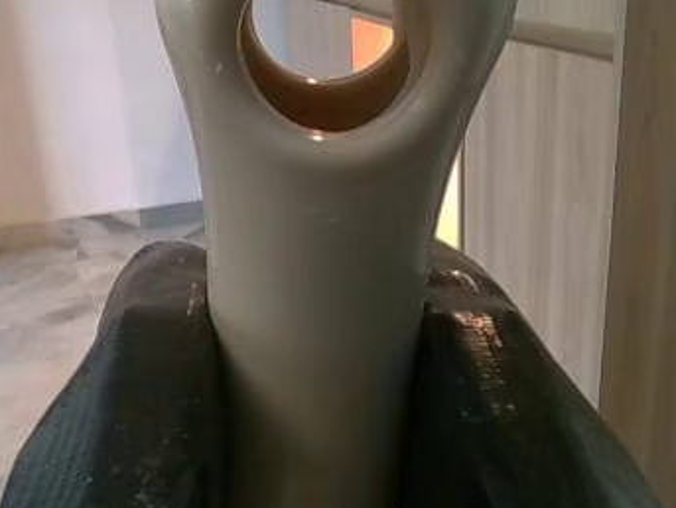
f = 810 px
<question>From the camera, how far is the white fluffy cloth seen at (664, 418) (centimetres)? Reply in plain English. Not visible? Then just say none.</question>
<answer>none</answer>
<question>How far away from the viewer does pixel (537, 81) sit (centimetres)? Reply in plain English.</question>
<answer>Relative to the camera, pixel (537, 81) sits at a depth of 86.3 cm.</answer>
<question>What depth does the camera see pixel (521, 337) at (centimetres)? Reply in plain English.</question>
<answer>The z-distance from the camera to pixel (521, 337) is 8.0 cm.</answer>
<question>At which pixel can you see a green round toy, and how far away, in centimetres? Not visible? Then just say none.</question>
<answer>none</answer>
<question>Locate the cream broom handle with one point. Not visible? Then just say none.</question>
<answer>(322, 276)</answer>
